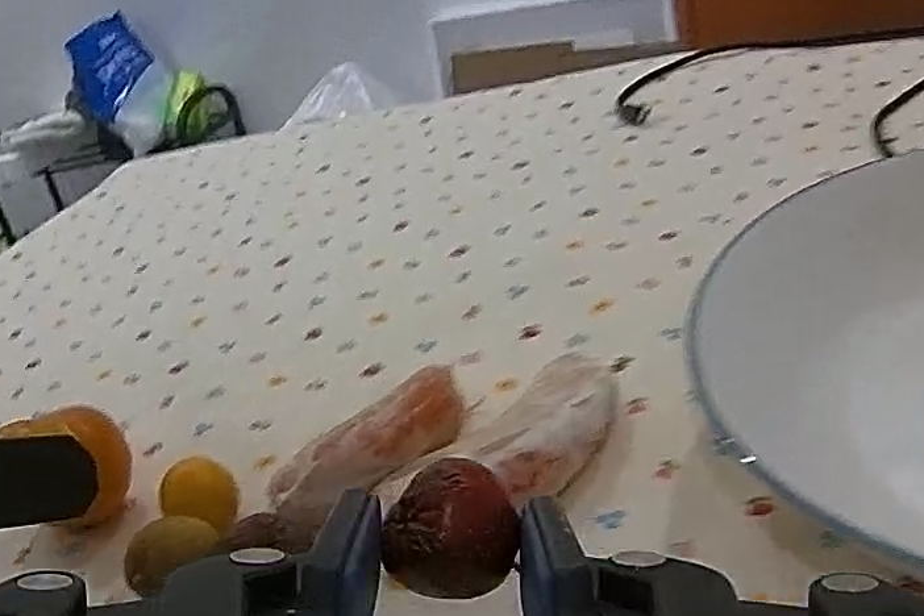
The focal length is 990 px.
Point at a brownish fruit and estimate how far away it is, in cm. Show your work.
Position in the image: (454, 524)
Edge pixels: (414, 590), (494, 478)
Apparent size = √((494 - 414)² + (590 - 478)²) = 138 px
Actual size ≈ 1.9 cm
Depth = focal length · actual size / apparent size = 990 · 1.9 / 138 = 13.6 cm
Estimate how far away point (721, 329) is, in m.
0.248
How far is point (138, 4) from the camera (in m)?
2.030
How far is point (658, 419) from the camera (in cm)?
27.7
